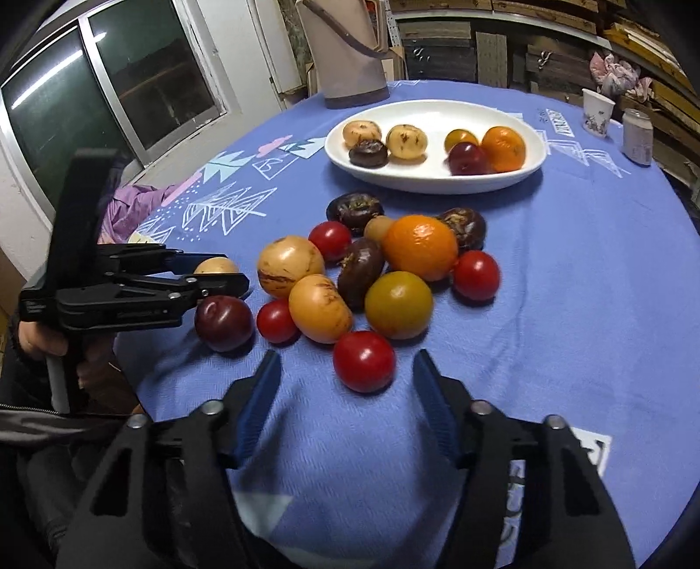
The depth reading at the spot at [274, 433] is 13cm.
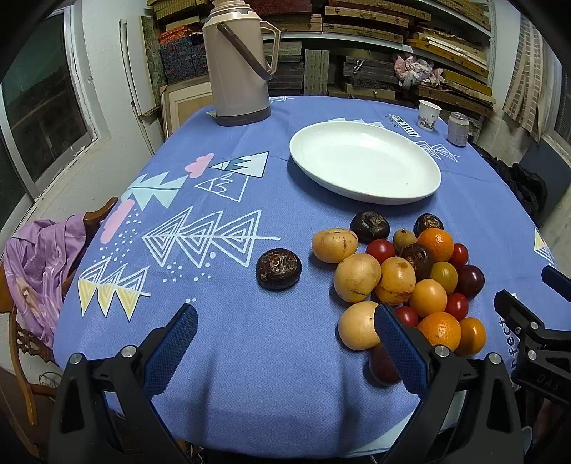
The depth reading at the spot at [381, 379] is 13cm.
